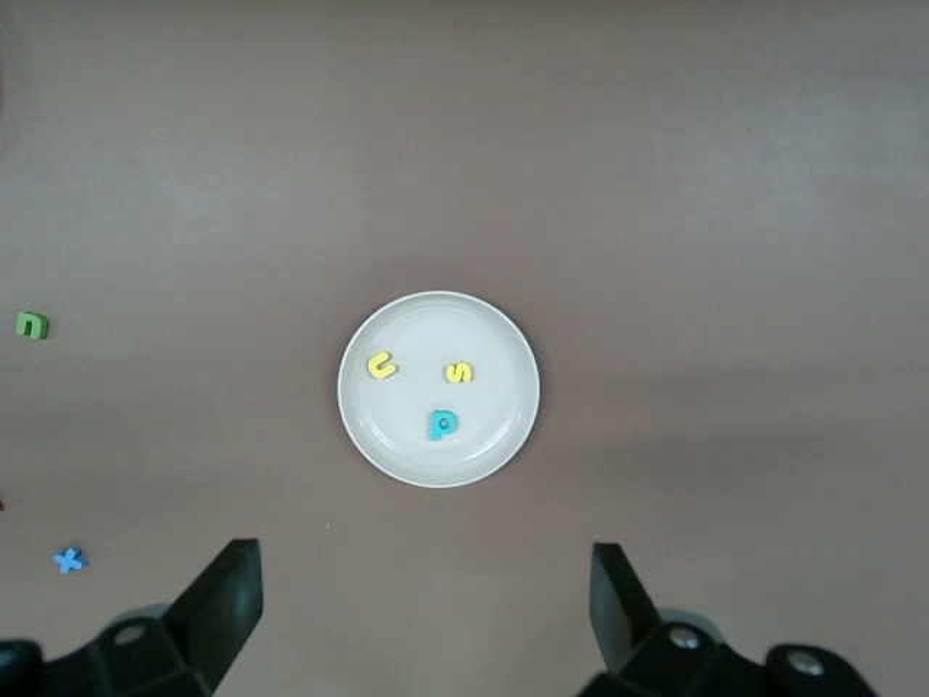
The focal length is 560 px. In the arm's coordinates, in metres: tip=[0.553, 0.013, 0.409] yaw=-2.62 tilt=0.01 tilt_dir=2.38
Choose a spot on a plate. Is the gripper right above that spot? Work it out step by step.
Plate: pixel (437, 371)
Spot straight below the gripper: (451, 358)
Gap right in the picture: about -0.014 m
Gap up in the picture: about -0.013 m
Picture right, in the arm's axes = (cos(yaw), sin(yaw)) = (cos(-2.62), sin(-2.62)) = (-0.867, -0.498)
Picture up, in the arm's axes = (-sin(yaw), cos(yaw)) = (0.498, -0.867)
Move = gap right * picture right + gap up * picture up = -0.014 * (-0.867, -0.498) + (-0.013) * (0.498, -0.867) = (0.006, 0.018) m
Goal = tip + move = (0.553, 0.013) + (0.006, 0.018) = (0.559, 0.031) m
Distance to move = sqrt(0.006^2 + 0.018^2) = 0.019 m
Lined up (within 0.02 m)? 0.019 < 0.02, so yes
